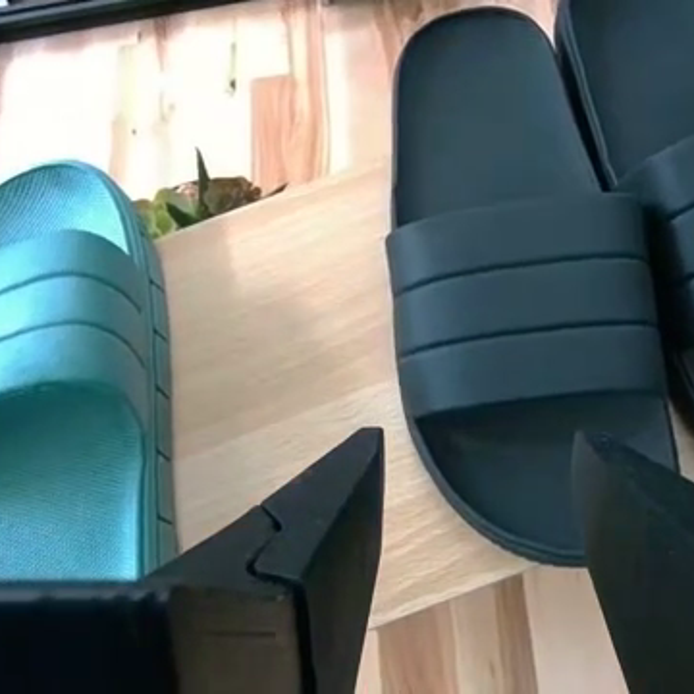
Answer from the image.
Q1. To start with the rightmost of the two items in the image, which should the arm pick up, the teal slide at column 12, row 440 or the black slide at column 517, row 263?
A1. the black slide

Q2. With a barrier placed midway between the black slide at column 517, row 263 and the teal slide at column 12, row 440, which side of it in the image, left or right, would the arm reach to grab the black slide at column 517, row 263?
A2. right

